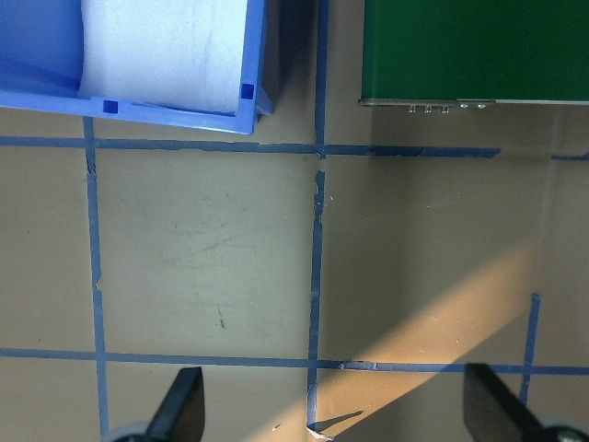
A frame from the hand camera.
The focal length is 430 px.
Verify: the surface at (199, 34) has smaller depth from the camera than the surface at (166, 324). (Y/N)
Y.
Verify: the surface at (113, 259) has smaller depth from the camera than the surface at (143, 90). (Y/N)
N.
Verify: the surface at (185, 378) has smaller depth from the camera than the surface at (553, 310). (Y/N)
Y.
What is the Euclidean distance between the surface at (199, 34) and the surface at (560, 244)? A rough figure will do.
~43cm.
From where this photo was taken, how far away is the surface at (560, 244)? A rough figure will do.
~46cm.
